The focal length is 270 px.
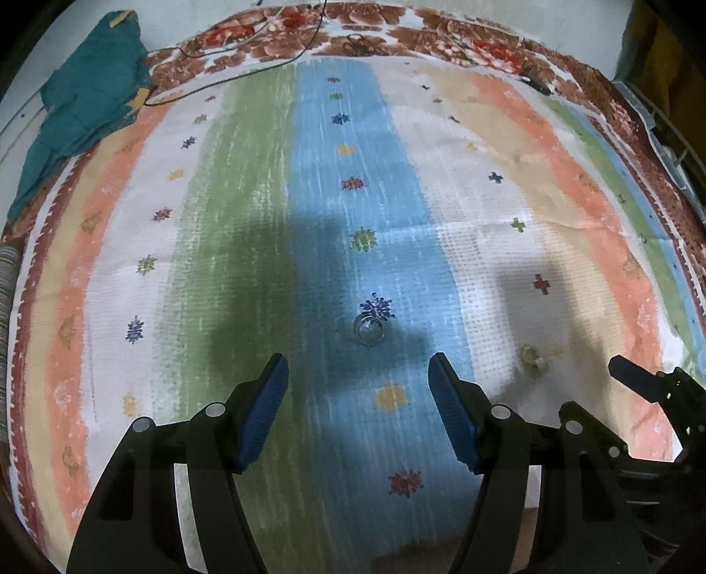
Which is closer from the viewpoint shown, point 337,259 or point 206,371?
point 206,371

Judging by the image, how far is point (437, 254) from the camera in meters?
0.201

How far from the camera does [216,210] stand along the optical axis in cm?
21.2

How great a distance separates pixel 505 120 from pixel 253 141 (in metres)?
0.353

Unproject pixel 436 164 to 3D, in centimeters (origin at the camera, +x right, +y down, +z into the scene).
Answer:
(7.8, -12.7, 24.2)

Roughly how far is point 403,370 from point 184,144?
1.148 ft

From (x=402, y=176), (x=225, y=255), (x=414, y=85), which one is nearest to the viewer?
(x=225, y=255)

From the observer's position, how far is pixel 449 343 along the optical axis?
17.6 cm

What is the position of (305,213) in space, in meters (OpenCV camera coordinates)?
(-0.043, -0.064, 0.214)

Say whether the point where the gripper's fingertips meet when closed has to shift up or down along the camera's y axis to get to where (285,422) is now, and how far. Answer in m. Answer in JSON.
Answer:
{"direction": "down", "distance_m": 0.047}

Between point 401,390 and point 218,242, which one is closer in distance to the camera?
point 401,390

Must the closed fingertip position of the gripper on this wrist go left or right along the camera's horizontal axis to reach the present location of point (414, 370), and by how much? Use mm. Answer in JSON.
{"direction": "right", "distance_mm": 38}

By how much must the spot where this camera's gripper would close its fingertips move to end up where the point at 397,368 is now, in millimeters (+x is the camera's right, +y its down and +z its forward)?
(26, 15, 40)

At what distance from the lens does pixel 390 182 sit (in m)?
0.230

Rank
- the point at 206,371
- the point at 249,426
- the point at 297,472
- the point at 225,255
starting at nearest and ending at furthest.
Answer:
the point at 249,426, the point at 297,472, the point at 206,371, the point at 225,255

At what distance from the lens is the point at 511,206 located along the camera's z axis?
0.735 feet

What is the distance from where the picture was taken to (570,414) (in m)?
0.105

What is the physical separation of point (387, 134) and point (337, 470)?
0.308 m

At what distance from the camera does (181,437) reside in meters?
0.065

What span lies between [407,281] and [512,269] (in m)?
0.094

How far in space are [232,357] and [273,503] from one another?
0.101m

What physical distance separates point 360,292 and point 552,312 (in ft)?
0.535

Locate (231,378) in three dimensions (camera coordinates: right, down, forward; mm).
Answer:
(-83, 57, 159)

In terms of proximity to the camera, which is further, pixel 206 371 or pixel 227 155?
pixel 227 155

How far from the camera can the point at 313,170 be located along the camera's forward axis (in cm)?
23.4

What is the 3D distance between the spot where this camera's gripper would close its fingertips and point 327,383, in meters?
0.045

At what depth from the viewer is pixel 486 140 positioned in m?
0.270
